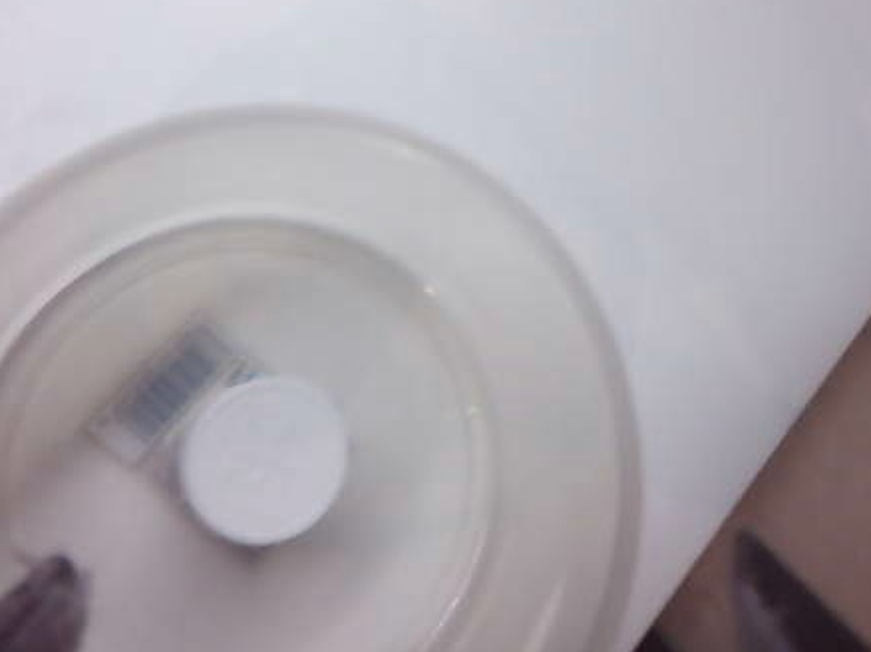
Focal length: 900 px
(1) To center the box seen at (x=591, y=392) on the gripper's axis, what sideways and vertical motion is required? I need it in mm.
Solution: right 40 mm; down 109 mm
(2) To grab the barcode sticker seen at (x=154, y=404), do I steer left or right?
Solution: left
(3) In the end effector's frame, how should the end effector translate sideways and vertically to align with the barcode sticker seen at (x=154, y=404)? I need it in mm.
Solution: left 80 mm; down 80 mm
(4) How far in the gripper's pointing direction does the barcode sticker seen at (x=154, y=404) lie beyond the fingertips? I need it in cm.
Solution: roughly 11.9 cm
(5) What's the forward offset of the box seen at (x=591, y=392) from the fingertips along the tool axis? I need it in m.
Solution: roughly 0.159 m
